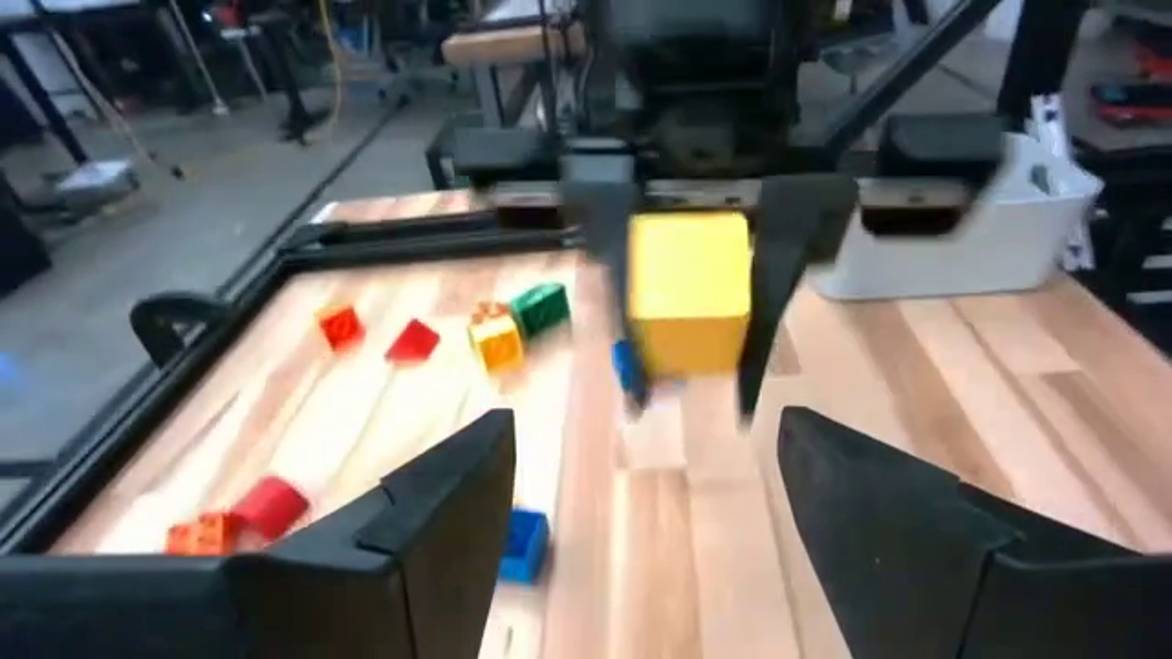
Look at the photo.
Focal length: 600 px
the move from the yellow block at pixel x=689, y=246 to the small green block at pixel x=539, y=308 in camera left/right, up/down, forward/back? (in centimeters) left 7.1 / down 0.3 / forward 31.8
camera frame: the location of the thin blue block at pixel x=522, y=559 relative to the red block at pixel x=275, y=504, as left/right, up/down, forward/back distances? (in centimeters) right 15.7 / down 1.3 / back 5.3
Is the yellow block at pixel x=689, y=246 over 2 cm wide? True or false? true
